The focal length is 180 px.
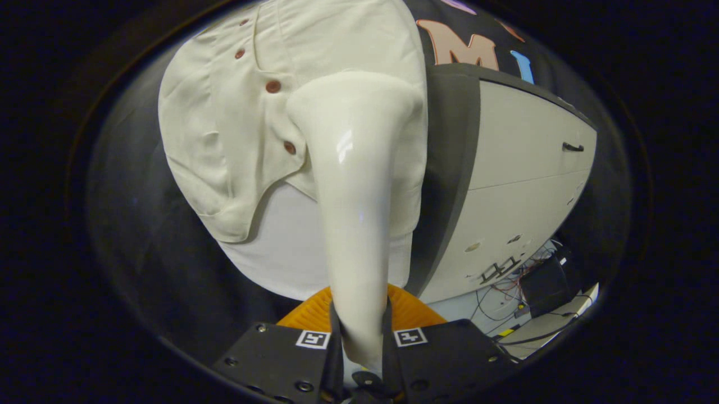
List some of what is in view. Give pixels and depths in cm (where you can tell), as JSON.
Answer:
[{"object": "black box", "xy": [545, 289]}, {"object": "shirt", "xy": [224, 140], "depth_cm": 14.7}, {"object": "small black handle", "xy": [572, 148]}, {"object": "plain white underlayer", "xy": [281, 247], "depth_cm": 23.8}, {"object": "cabinet", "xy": [522, 185]}, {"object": "garment steamer", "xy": [359, 224], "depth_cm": 10.2}]

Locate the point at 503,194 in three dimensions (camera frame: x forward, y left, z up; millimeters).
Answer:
(203, -195, 24)

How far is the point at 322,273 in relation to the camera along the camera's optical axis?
26.2 cm

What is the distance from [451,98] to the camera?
12.8cm

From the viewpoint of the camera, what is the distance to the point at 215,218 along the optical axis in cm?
21.0

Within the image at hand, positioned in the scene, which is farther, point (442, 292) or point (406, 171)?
point (442, 292)

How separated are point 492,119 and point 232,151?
275mm

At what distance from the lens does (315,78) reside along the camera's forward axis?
0.389 feet

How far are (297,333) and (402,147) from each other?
176 millimetres

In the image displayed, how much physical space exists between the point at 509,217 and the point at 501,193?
0.090 m

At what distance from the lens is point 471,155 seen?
0.158 meters

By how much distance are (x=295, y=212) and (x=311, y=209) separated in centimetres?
2.2

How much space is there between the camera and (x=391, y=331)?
71 millimetres

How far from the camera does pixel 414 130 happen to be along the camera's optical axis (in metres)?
0.149

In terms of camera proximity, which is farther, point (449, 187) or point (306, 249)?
point (306, 249)

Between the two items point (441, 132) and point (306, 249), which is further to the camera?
point (306, 249)

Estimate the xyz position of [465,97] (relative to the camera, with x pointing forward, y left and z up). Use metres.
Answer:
(0.115, -0.090, 0.114)

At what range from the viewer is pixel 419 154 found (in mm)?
164
